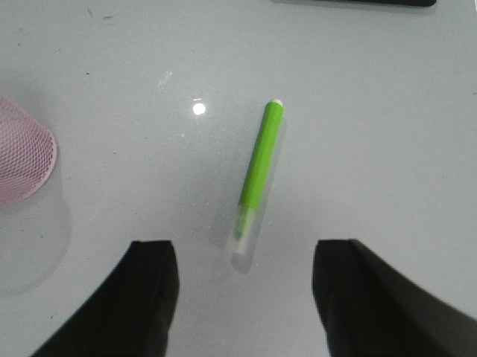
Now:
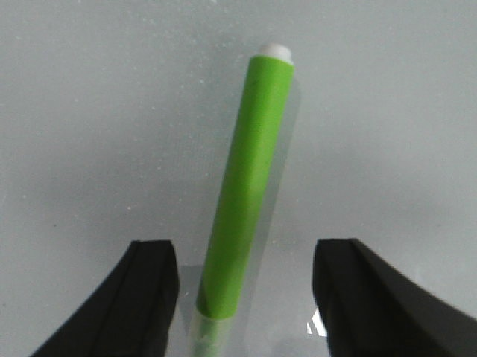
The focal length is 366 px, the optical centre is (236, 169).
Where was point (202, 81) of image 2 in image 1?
[244, 118]
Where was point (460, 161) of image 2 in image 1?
[356, 152]
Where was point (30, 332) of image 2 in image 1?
[148, 230]
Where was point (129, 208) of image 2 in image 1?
[207, 169]
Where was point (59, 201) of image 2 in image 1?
[174, 166]
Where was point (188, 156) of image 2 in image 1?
[236, 148]
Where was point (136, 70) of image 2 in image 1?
[216, 113]
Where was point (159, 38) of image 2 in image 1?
[227, 101]
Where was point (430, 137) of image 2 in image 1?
[343, 142]
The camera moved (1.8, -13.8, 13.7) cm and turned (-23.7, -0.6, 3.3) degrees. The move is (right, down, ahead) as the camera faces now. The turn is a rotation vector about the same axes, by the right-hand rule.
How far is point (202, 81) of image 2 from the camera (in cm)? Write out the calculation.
Same point in image 1: (244, 118)
Lens distortion: small
Without the rotation = (244, 118) rotated by (23.7, 0.6, -3.3) degrees = (241, -57)
Disparity in y = -57 - 81 = -138 px
Pixels from centre = -57 - 169 = -226 px
Depth = (focal length * move down - pixels from centre * move ahead) / disparity = (366 * (-13.8) - (-226) * 13.7) / (-138) = (-5050.8 - (-3096.2)) / (-138) = -1954.6 / (-138) = 14.2 cm
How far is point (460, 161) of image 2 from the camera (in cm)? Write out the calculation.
Same point in image 1: (356, 152)
Lens distortion: small
Without the rotation = (356, 152) rotated by (23.7, 0.6, -3.3) degrees = (369, -21)
Disparity in y = -21 - 161 = -182 px
Pixels from centre = -21 - 169 = -190 px
Depth = (focal length * move down - pixels from centre * move ahead) / disparity = (366 * (-13.8) - (-190) * 13.7) / (-182) = (-5050.8 - (-2603)) / (-182) = -2447.8 / (-182) = 13.4 cm
